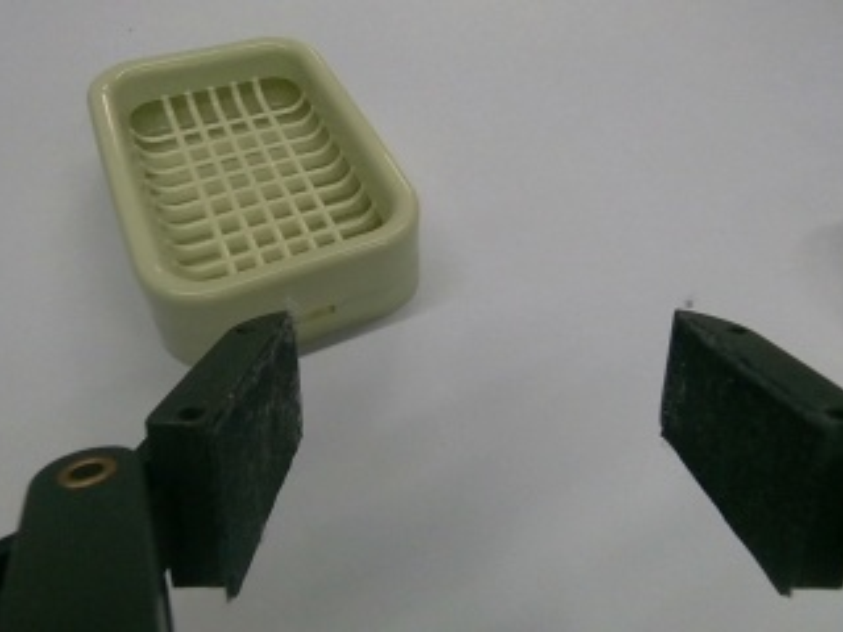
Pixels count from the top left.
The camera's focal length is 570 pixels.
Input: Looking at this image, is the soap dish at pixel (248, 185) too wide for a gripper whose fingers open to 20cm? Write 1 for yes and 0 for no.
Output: 0
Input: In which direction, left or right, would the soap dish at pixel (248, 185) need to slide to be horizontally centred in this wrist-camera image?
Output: right
